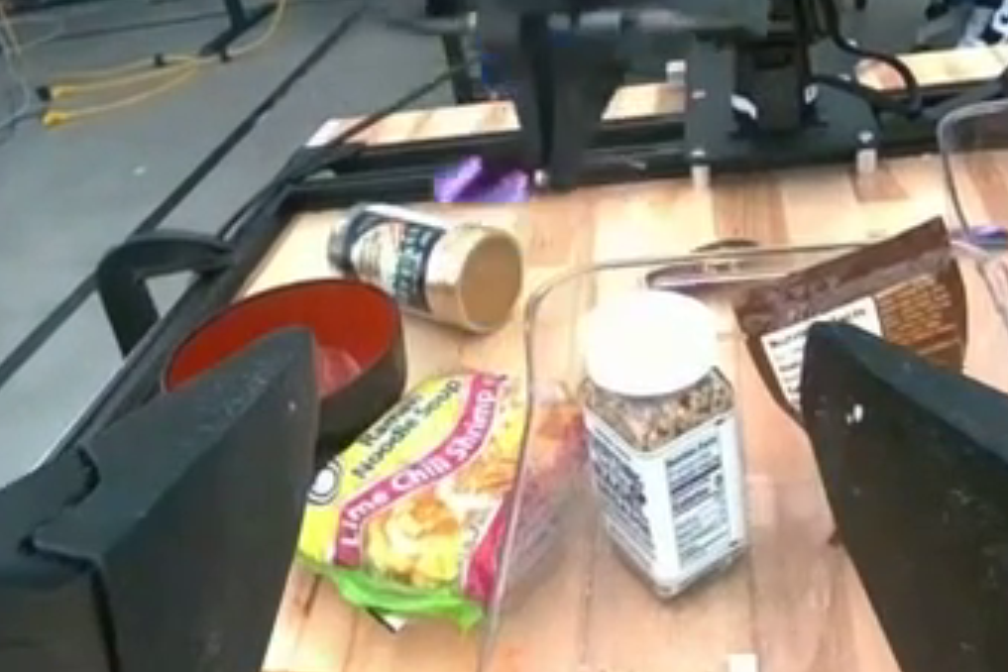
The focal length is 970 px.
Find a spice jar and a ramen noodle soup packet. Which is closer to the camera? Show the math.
Spice jar: at (655, 396), depth ≈ 32.0 cm
Ramen noodle soup packet: at (405, 518), depth ≈ 36.8 cm
Compare the depths: 32.0 < 36.8
Closer to the camera: spice jar
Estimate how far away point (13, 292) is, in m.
2.783
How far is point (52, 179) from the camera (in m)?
3.593
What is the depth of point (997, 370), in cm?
44.1
